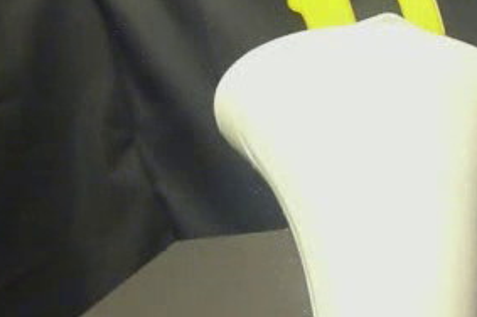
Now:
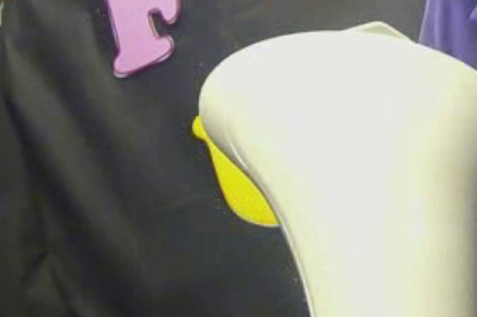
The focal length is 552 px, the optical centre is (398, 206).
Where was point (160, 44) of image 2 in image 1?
out of view
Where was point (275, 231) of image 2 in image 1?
hidden
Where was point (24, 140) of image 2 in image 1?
[110, 29]
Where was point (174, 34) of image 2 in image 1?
out of view
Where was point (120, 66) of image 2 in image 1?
out of view
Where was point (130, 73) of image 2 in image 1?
out of view
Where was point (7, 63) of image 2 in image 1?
out of view
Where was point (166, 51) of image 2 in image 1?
out of view
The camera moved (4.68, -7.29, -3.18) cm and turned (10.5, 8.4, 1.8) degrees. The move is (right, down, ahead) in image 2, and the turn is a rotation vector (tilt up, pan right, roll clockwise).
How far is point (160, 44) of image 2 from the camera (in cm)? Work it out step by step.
Same point in image 1: out of view, so can't triangulate
Depth ≈ 106.3 cm
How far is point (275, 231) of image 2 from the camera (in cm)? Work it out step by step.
Same point in image 1: hidden, so can't triangulate
Depth ≈ 110.3 cm
